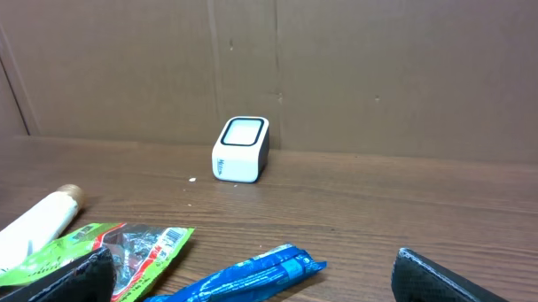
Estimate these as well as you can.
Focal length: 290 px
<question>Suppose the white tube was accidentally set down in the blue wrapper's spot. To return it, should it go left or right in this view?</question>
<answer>left</answer>
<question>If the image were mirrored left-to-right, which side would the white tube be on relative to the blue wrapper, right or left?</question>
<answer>right</answer>
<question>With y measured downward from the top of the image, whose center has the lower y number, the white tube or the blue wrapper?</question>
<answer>the white tube</answer>
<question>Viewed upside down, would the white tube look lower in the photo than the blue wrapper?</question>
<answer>yes</answer>
